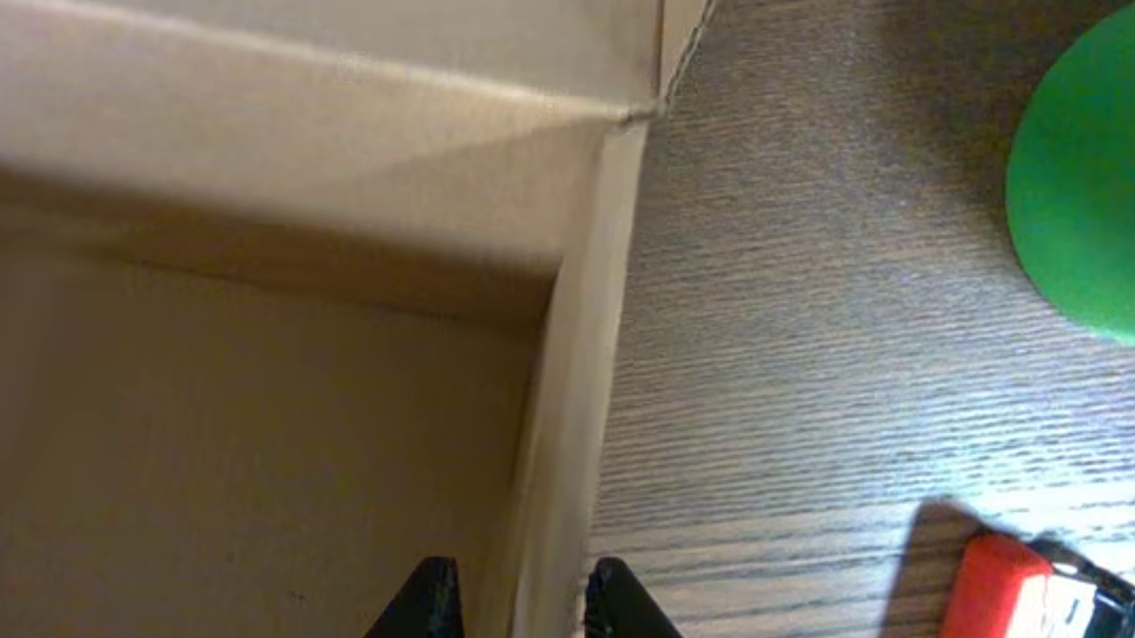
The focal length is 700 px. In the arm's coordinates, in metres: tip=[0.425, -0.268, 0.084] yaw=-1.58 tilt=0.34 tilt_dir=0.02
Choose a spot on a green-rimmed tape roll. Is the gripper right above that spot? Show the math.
Green-rimmed tape roll: pixel (1112, 154)
Where the gripper would land: (527, 590)
Offset right in the image ≈ 0.117 m
Offset up in the image ≈ 0.068 m
Image right, in the arm's axes = (cos(yaw), sin(yaw)) = (cos(-1.58), sin(-1.58)) = (-0.009, -1.000)
Image up, in the arm's axes = (-sin(yaw), cos(yaw)) = (1.000, -0.009)
Move = offset right * image right + offset up * image up = 0.117 * (-0.009, -1.000) + 0.068 * (1.000, -0.009) = (0.067, -0.118) m
Target = tip + move = (0.425, -0.268) + (0.067, -0.118) = (0.492, -0.386) m
Length of the move = sqrt(0.067^2 + (-0.118)^2) = 0.136 m
Lined up (within 0.02 m)? 0.136 >= 0.02, so no
